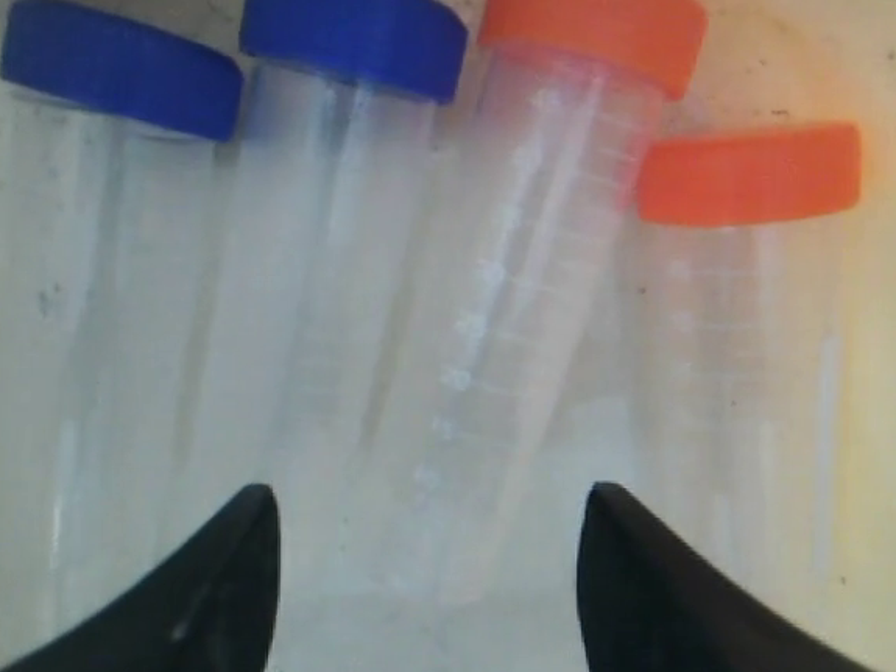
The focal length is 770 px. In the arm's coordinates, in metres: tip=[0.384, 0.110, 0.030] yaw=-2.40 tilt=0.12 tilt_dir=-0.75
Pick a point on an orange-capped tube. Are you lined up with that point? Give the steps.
Orange-capped tube: at (737, 258)
Where the gripper would land: (431, 459)
Gap right in the picture ≈ 0.053 m
Gap up in the picture ≈ 0.042 m
Picture right, in the arm's axes = (cos(yaw), sin(yaw)) = (cos(-2.40), sin(-2.40)) = (-0.737, -0.675)
Picture up, in the arm's axes = (-sin(yaw), cos(yaw)) = (0.675, -0.737)
Move = gap right × picture right + gap up × picture up = 0.053 × (-0.737, -0.675) + 0.042 × (0.675, -0.737) = (-0.011, -0.067) m
Goal = tip + move = (0.384, 0.110) + (-0.011, -0.067) = (0.373, 0.043) m
Length of the move = √((-0.011)² + (-0.067)²) = 0.068 m
Lined up (within 0.02 m)? 0.068 ≥ 0.02, so no
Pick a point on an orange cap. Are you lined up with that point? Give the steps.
Orange cap: at (783, 173)
Where the gripper would land: (431, 459)
Gap right in the picture ≈ 0.052 m
Gap up in the picture ≈ 0.057 m
Picture right, in the arm's axes = (cos(yaw), sin(yaw)) = (cos(-2.40), sin(-2.40)) = (-0.737, -0.675)
Picture up, in the arm's axes = (-sin(yaw), cos(yaw)) = (0.675, -0.737)
Move = gap right × picture right + gap up × picture up = 0.052 × (-0.737, -0.675) + 0.057 × (0.675, -0.737) = (0.000, -0.077) m
Goal = tip + move = (0.384, 0.110) + (0.000, -0.077) = (0.384, 0.033) m
Length of the move = √(0.000² + (-0.077)²) = 0.077 m
Lined up (within 0.02 m)? 0.077 ≥ 0.02, so no
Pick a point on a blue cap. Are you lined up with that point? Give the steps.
Blue cap: at (103, 63)
Where the gripper would land: (431, 459)
Gap right in the picture ≈ -0.048 m
Gap up in the picture ≈ 0.070 m
Picture right, in the arm's axes = (cos(yaw), sin(yaw)) = (cos(-2.40), sin(-2.40)) = (-0.737, -0.675)
Picture up, in the arm's axes = (-sin(yaw), cos(yaw)) = (0.675, -0.737)
Move = gap right × picture right + gap up × picture up = -0.048 × (-0.737, -0.675) + 0.070 × (0.675, -0.737) = (0.083, -0.019) m
Goal = tip + move = (0.384, 0.110) + (0.083, -0.019) = (0.467, 0.091) m
Length of the move = √(0.083² + (-0.019)²) = 0.085 m
Lined up (within 0.02 m)? 0.085 ≥ 0.02, so no
